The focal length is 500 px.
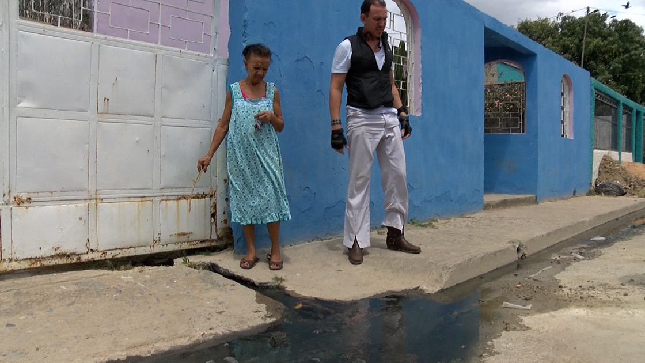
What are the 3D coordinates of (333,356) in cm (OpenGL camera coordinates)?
(5, -79, -228)

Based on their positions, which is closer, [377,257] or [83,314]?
[83,314]

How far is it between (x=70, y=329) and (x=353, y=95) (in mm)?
2310

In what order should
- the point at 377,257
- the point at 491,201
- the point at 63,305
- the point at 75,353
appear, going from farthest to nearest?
the point at 491,201
the point at 377,257
the point at 63,305
the point at 75,353

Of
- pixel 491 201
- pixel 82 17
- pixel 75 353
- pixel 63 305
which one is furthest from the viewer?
pixel 491 201

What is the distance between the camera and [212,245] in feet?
12.3

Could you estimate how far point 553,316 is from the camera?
2781mm

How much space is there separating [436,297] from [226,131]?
1.77 m

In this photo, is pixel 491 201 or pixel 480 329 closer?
pixel 480 329

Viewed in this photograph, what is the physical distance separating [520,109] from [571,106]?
7.91 ft

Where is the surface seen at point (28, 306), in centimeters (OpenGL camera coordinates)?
(-146, -62, -250)

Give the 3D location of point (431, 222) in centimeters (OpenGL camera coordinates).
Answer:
(119, -45, -554)

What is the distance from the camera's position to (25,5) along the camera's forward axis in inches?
115

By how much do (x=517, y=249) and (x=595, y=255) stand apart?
2.78ft

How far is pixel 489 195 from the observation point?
27.4ft

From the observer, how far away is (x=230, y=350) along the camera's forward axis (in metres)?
2.33

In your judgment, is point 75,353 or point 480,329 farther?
point 480,329

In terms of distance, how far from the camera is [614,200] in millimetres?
9625

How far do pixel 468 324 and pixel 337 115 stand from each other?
5.35ft

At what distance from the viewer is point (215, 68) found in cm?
375

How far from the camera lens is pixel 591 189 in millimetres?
11969

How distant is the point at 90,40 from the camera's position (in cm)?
313

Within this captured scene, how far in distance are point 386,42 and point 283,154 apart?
3.75 ft
